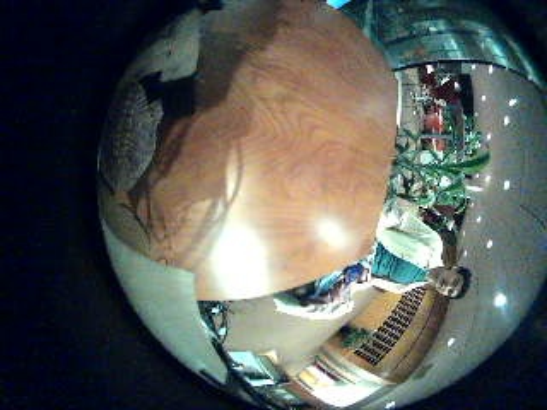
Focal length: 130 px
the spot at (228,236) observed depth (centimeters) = 11.6
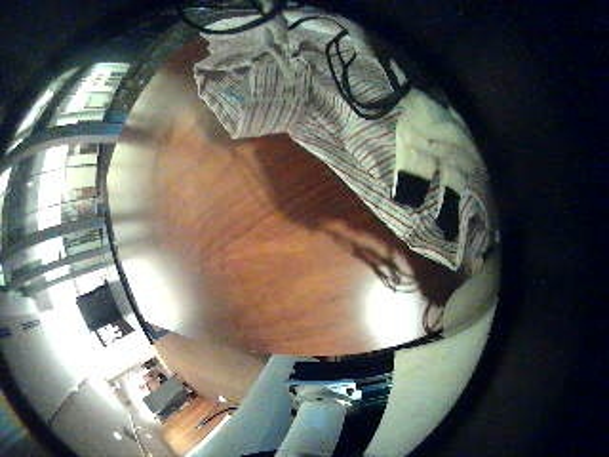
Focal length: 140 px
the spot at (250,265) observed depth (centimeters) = 12.1
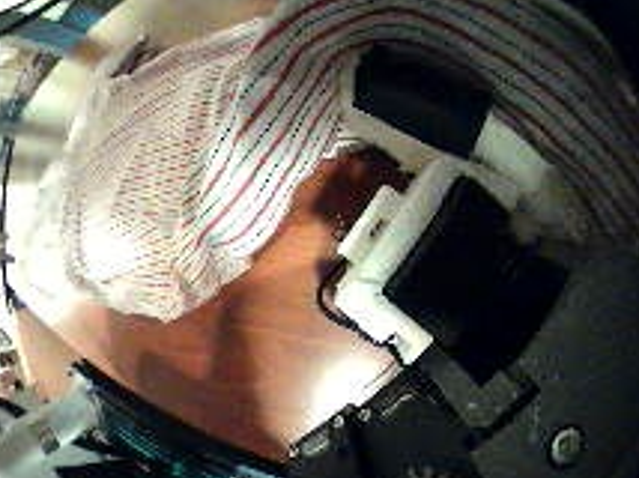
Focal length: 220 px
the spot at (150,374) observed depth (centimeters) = 14.9
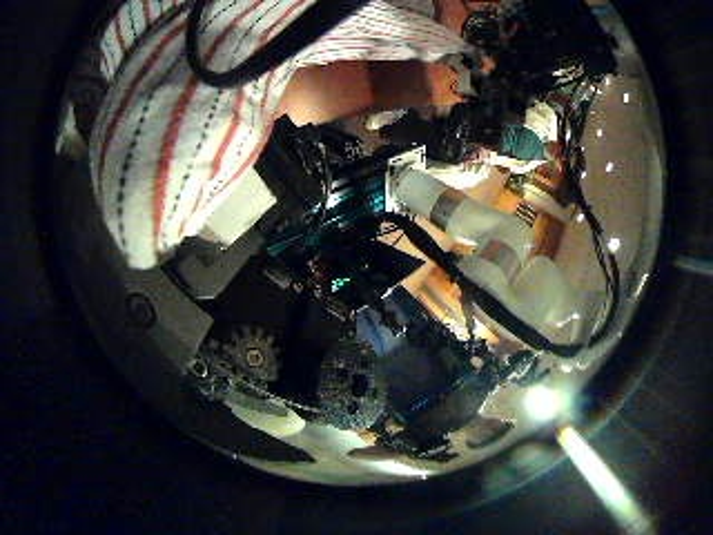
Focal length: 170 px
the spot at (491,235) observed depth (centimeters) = 22.8
